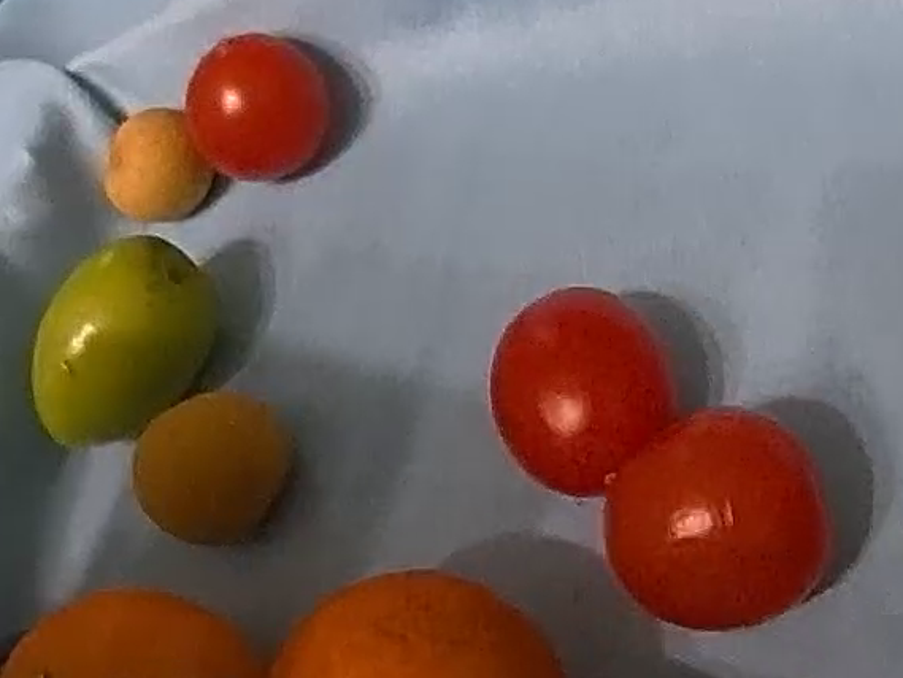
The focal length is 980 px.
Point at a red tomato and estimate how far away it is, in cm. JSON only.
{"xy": [711, 526], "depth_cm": 10.9}
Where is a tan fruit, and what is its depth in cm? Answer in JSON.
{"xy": [156, 169], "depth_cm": 20.8}
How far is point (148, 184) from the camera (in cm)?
20.9
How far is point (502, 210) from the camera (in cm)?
17.0
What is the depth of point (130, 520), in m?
0.191
